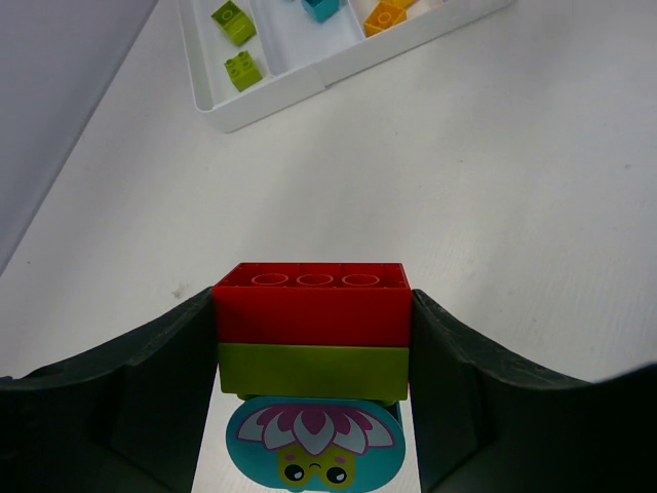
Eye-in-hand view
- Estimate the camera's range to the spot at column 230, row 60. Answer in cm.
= 45.3
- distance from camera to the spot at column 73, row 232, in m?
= 0.481
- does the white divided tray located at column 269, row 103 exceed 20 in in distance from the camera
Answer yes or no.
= no
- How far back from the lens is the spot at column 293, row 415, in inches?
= 5.3
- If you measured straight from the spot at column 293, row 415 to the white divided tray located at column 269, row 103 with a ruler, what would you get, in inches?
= 14.4
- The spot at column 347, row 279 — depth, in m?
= 0.140
